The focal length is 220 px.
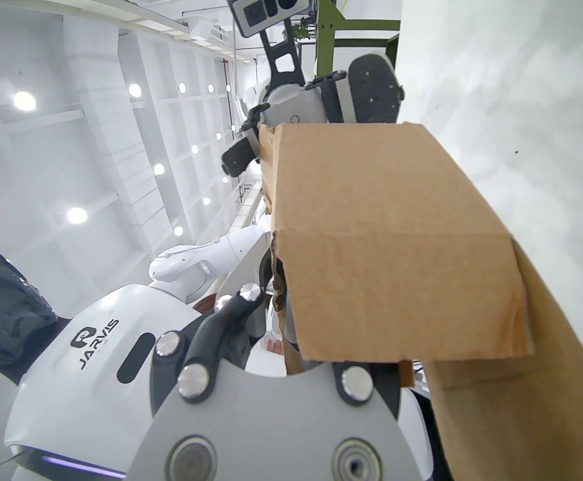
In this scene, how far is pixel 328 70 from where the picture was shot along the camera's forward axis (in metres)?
0.730

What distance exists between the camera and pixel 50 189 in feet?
10.120

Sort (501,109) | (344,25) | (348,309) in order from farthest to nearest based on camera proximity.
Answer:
(344,25) → (501,109) → (348,309)

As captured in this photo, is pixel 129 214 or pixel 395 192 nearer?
pixel 395 192

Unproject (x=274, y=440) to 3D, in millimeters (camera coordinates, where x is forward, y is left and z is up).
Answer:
(49, 2, -49)

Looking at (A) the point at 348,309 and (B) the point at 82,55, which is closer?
(A) the point at 348,309

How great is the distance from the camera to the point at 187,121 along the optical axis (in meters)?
5.253

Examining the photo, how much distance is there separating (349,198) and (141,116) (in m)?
5.640

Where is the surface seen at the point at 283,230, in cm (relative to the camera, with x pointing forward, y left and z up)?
(6.9, 0.0, 0.1)

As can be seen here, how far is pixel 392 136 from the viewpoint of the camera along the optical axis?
0.342 ft

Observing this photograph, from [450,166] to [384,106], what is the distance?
0.305 ft

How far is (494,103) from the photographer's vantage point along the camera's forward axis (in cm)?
21.5

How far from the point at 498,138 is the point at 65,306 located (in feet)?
16.405

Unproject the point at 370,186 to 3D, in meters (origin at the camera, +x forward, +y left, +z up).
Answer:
(0.080, -0.033, 0.018)

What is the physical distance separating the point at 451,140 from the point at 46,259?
15.446ft

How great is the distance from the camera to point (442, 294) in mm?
63

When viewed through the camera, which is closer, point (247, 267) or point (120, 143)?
point (247, 267)

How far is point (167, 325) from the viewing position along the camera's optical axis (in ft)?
1.134

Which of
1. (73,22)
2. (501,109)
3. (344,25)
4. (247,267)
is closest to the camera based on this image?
(247,267)

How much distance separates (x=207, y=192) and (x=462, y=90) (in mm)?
6384

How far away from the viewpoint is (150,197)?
4.483 metres

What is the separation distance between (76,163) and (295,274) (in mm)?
4884

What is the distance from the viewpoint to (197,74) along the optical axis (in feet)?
17.574
